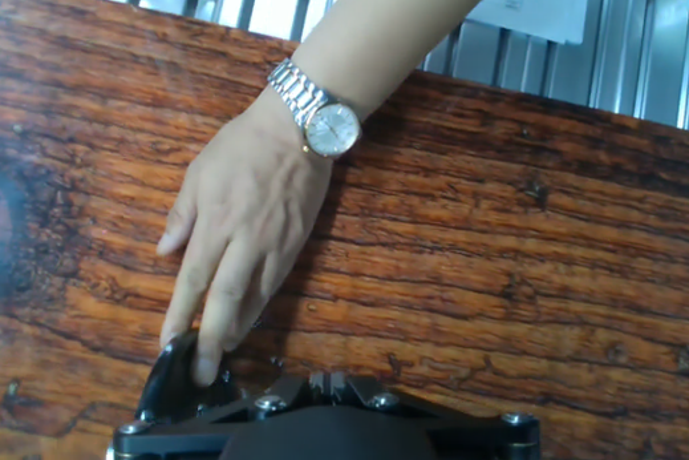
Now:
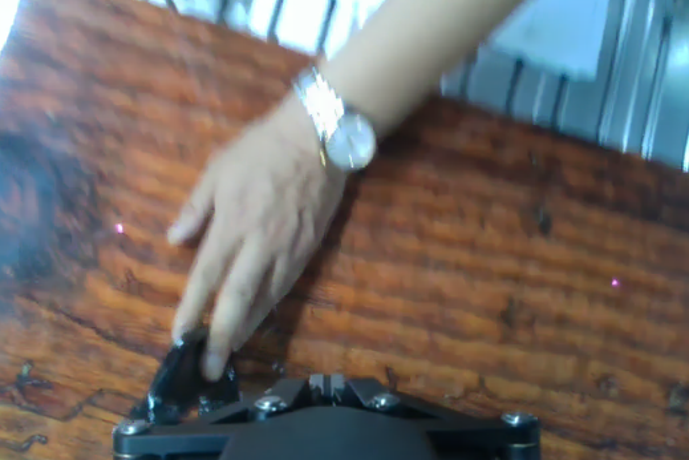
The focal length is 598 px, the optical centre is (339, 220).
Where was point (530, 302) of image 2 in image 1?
[531, 276]
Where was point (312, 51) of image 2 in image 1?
[287, 38]
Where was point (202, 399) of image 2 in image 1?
[198, 404]
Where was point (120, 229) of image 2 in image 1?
[98, 237]
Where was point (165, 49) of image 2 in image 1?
[131, 46]
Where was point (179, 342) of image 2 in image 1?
[169, 348]
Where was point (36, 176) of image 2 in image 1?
[7, 188]
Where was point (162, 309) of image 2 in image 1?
[150, 314]
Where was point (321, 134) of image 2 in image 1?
[302, 125]
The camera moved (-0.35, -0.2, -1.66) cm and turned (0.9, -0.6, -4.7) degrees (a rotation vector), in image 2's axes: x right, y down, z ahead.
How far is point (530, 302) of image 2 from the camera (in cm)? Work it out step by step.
In image 1: (531, 276)
Lens distortion: small
Corrected for the turn = (531, 276) rotated by (-0.9, 0.6, 4.7) degrees = (533, 302)
Disparity in x = 533 - 530 = 3 px, too small to triangulate
Depth: about 47.5 cm
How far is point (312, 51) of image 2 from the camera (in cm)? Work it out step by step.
In image 1: (287, 38)
Lens distortion: small
Corrected for the turn = (287, 38) rotated by (-0.9, 0.6, 4.7) degrees = (308, 45)
Disparity in y = 45 - 51 = -6 px, too small to triangulate
Depth: about 47.6 cm
